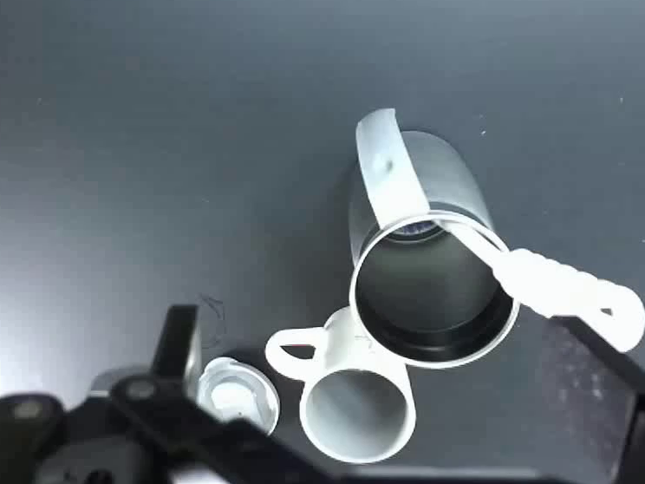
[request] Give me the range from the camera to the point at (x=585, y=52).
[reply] 50.7 centimetres from the camera.
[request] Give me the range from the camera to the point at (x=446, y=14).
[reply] 50.4 centimetres from the camera.
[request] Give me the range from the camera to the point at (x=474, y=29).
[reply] 50.6 centimetres from the camera.
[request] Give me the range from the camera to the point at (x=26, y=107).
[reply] 54.5 centimetres from the camera.
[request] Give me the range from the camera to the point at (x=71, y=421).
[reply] 10.8 centimetres from the camera.
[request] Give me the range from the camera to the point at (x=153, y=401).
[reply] 10.8 centimetres from the camera.
